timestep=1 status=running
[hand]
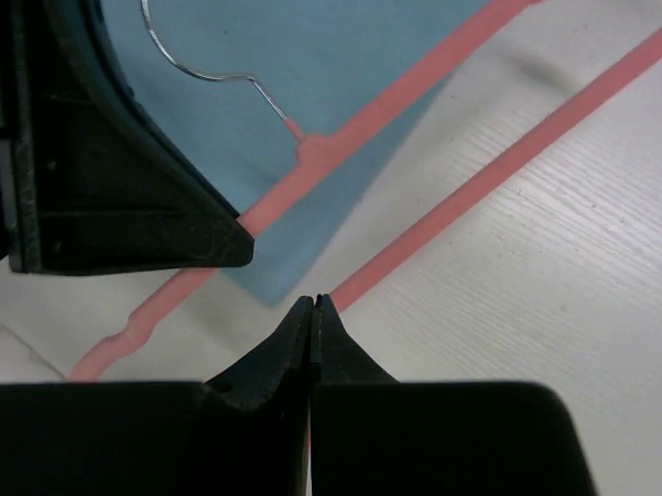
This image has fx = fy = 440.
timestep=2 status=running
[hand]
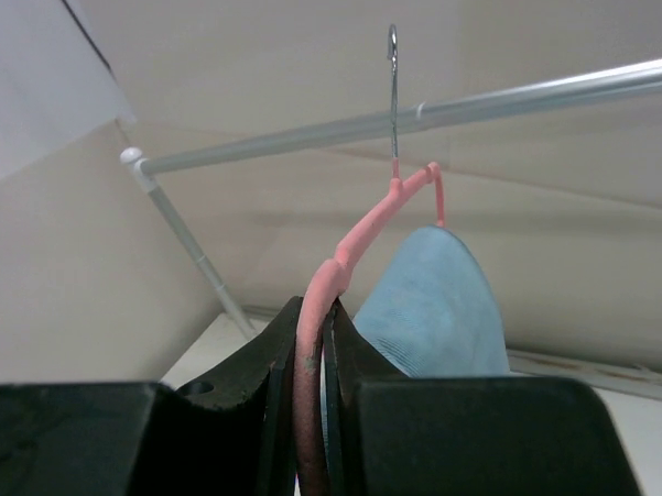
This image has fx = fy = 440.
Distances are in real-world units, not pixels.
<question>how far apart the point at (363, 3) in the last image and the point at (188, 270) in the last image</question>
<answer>0.810 meters</answer>
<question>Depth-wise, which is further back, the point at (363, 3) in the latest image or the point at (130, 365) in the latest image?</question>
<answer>the point at (130, 365) in the latest image</answer>
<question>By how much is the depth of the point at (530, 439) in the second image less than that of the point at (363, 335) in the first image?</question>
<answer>0.261 meters</answer>
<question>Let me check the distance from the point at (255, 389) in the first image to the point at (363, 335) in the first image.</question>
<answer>0.224 meters</answer>
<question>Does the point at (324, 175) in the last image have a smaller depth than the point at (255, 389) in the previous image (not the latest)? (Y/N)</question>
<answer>N</answer>
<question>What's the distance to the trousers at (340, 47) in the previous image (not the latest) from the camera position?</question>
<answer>0.288 meters</answer>
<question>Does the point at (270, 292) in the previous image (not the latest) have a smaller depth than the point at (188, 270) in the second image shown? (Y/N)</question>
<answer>Y</answer>
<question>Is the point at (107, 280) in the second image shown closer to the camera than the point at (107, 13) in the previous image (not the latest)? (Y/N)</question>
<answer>N</answer>
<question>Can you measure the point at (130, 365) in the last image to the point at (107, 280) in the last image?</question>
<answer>0.215 meters</answer>
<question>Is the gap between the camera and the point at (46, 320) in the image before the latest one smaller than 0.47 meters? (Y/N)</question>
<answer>Y</answer>
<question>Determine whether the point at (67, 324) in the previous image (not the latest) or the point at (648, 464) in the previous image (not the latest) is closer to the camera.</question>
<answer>the point at (648, 464) in the previous image (not the latest)</answer>
